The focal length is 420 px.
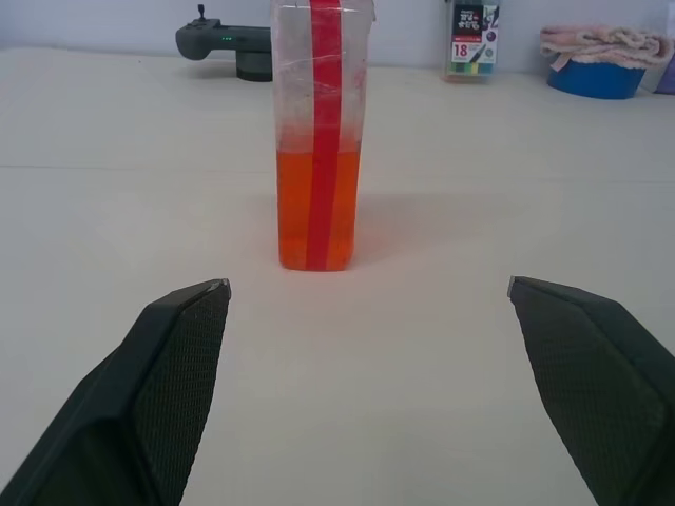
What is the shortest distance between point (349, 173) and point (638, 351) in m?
0.158

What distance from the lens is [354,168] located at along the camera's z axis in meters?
0.206

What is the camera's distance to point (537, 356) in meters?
0.090

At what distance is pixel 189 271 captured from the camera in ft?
0.751

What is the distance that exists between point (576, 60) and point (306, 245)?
537 millimetres

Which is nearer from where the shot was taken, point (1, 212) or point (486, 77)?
point (1, 212)

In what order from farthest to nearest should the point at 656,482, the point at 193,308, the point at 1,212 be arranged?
the point at 1,212 > the point at 193,308 > the point at 656,482

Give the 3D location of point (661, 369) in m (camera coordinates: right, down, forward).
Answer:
(0.048, 0.017, 0.061)

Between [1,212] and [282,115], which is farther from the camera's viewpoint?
[1,212]

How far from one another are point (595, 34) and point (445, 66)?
0.621ft

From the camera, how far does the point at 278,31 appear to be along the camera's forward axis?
0.172 metres

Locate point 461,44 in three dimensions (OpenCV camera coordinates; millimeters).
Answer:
(169, -288, 564)

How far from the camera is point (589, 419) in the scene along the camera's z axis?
0.071 meters

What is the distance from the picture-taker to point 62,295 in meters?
0.206

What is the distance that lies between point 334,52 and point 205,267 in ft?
0.431

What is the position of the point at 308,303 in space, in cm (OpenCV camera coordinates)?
(-1.5, 2.5, 21.5)

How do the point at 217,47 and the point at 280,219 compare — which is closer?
the point at 280,219

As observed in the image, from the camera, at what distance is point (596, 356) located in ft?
0.227

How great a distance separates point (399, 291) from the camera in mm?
225

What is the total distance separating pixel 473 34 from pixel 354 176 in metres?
0.474

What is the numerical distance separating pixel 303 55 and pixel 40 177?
24.2cm

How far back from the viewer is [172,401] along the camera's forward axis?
6.8 centimetres

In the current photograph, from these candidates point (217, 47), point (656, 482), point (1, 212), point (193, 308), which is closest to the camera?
point (656, 482)
